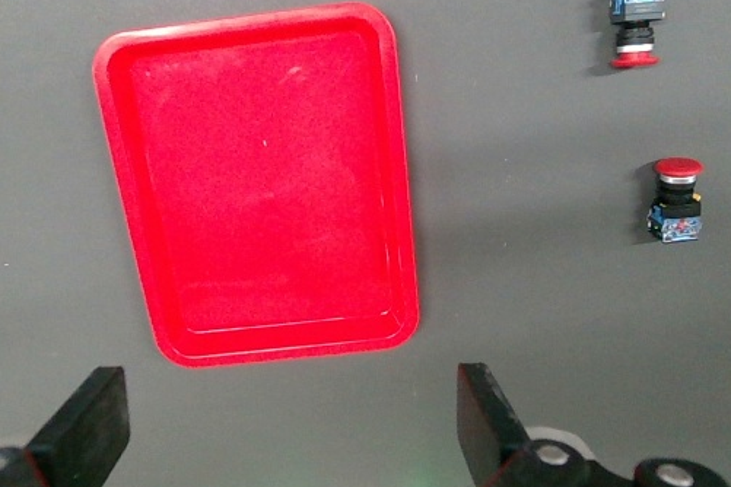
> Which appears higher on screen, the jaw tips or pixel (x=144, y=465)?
In the camera image, the jaw tips appear higher than pixel (x=144, y=465).
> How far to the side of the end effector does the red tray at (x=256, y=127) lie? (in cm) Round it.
For the red tray at (x=256, y=127): 6 centimetres left.
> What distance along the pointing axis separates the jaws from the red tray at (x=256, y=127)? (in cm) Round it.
Roughly 37 centimetres ahead of the tips.
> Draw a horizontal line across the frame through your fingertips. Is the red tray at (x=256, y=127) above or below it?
The red tray at (x=256, y=127) appears above the fingertips in the frame.
